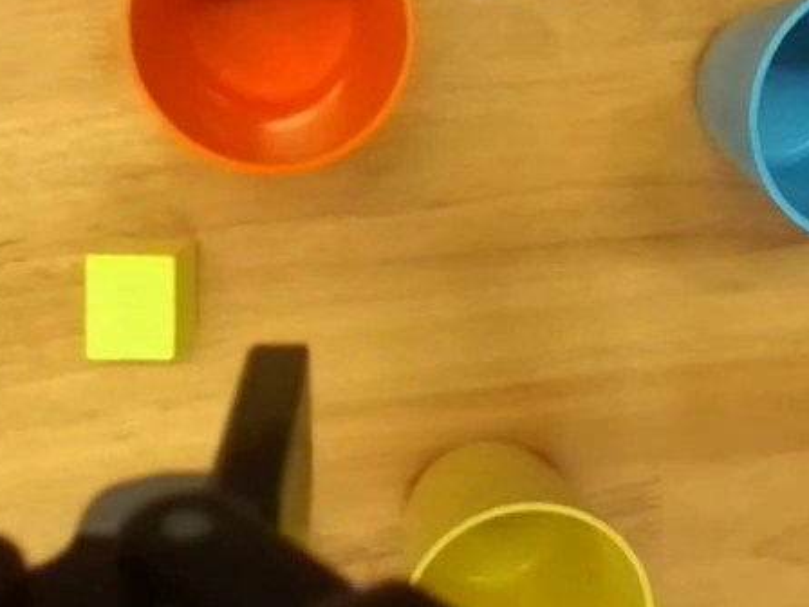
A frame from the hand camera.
Going sideways from the right border of the picture to the yellow cup, would the path cross the yellow block @ (134, 308)'s horizontal position?
Answer: no
If the yellow block @ (134, 308) rolls and bumps the yellow cup, does the yellow cup get pushed right or left as the camera sees it?
Answer: right
